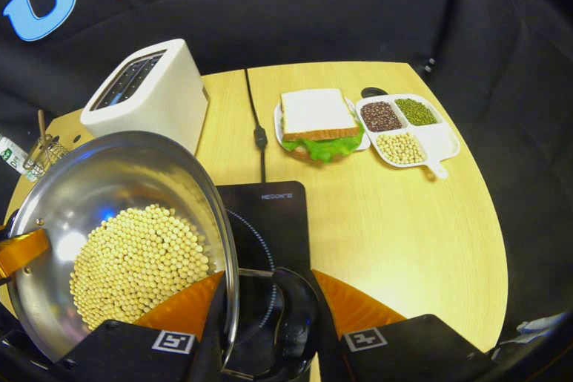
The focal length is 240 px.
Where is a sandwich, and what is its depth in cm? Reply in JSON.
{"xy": [322, 128], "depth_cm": 29.6}
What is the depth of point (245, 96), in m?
0.458
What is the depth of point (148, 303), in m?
0.145
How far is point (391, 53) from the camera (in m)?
0.588
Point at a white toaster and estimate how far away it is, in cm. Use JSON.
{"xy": [150, 99], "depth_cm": 25.1}
